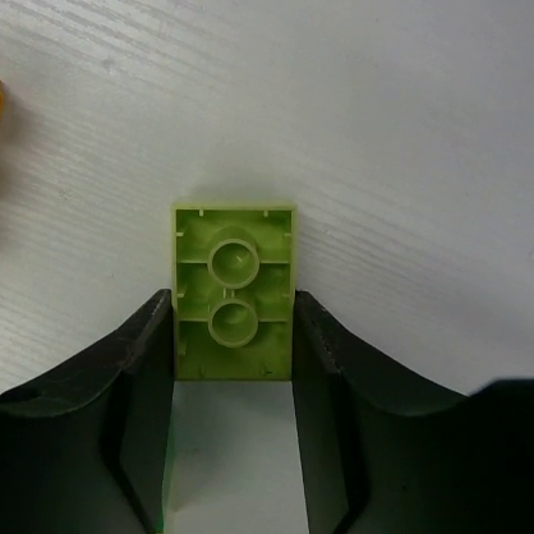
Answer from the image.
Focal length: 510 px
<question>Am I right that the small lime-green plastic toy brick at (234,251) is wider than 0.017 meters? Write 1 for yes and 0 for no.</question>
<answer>1</answer>
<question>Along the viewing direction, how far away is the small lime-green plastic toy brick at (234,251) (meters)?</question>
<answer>0.130 meters</answer>
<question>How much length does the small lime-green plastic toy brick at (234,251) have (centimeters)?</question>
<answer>4.6 centimeters</answer>
